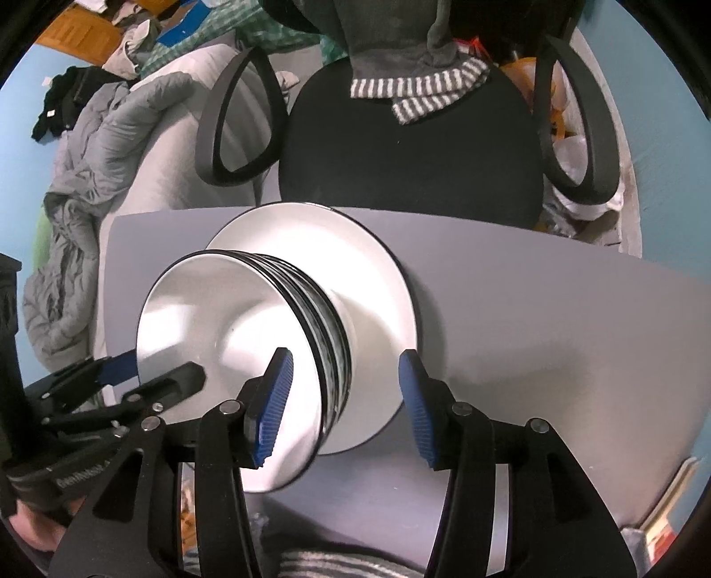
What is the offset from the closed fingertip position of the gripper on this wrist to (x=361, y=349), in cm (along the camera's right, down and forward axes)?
(0.9, -0.1, 2.5)

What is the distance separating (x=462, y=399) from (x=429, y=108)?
1.393 feet

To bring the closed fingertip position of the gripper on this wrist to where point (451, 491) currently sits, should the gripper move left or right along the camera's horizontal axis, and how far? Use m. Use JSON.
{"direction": "right", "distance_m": 0.024}

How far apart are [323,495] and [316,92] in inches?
24.51

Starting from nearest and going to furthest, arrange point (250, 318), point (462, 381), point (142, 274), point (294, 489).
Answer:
1. point (250, 318)
2. point (462, 381)
3. point (294, 489)
4. point (142, 274)

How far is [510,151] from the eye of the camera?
0.34m

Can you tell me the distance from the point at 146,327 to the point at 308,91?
0.52 meters

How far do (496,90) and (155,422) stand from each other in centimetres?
57.3

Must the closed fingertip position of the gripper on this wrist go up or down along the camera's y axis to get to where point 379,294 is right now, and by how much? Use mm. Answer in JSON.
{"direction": "up", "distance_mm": 33}

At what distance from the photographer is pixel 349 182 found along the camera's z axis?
427 millimetres

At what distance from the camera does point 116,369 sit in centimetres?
12.7

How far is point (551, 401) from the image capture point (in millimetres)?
153

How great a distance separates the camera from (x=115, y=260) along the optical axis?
0.30m

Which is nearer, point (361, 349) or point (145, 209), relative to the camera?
point (361, 349)

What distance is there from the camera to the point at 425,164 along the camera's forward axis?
1.279 ft

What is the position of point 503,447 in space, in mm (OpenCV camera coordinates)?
(48, 48, 62)

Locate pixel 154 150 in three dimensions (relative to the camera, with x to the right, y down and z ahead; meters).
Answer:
(-0.586, -0.421, 0.618)

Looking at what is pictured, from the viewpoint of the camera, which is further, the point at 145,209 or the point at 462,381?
the point at 145,209

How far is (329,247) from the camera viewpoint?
0.16 metres

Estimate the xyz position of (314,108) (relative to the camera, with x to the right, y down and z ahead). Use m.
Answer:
(-0.056, -0.337, 0.436)

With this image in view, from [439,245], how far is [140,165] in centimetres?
94.4

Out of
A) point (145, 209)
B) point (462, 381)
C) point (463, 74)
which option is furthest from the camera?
point (145, 209)

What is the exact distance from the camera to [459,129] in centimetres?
36.5

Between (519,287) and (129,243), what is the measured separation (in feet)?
1.44

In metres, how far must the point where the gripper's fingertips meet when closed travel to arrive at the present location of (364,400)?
0.04

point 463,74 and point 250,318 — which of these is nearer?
point 250,318

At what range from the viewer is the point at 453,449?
2.57 inches
